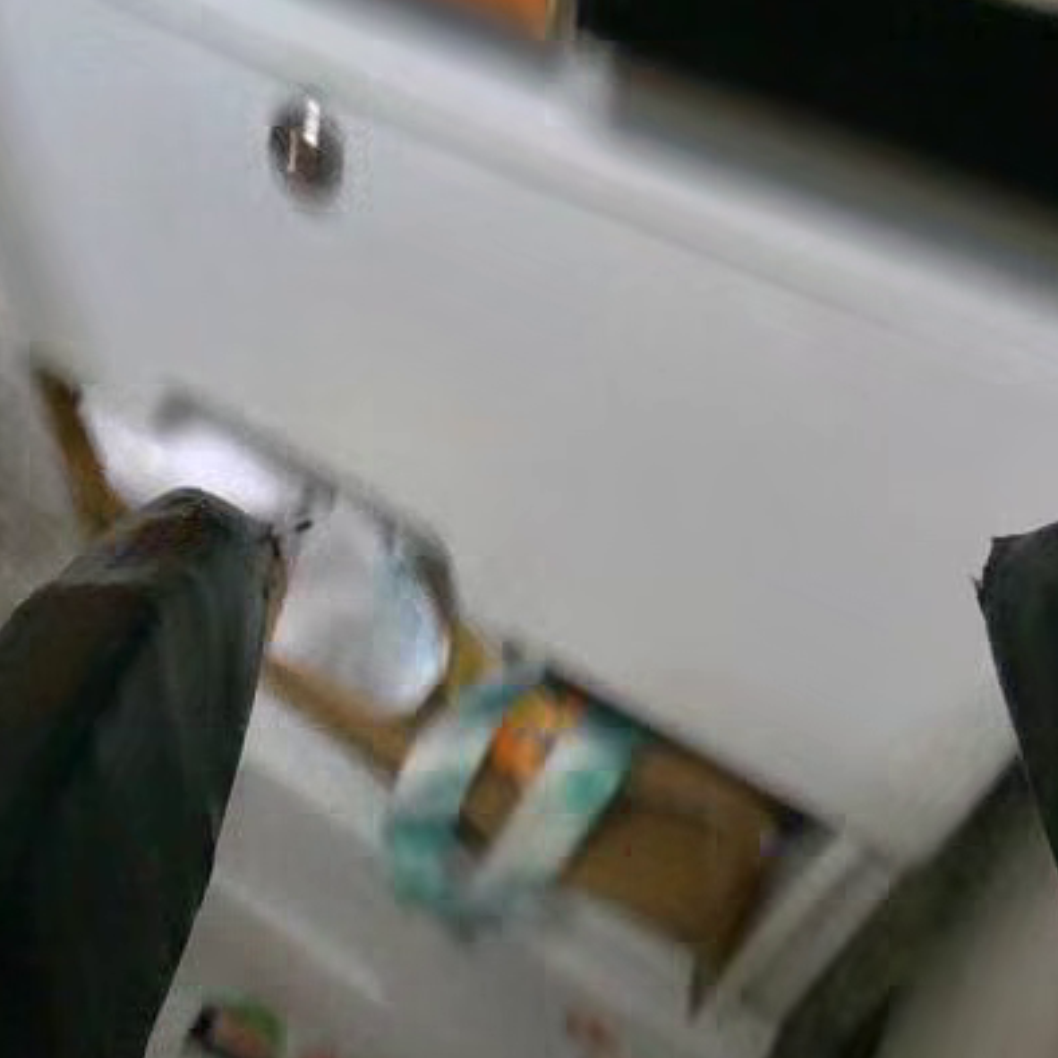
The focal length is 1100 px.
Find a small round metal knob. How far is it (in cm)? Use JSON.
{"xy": [310, 146], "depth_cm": 26.0}
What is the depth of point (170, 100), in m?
0.27
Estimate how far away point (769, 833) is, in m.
0.35
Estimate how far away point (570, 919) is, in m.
0.41
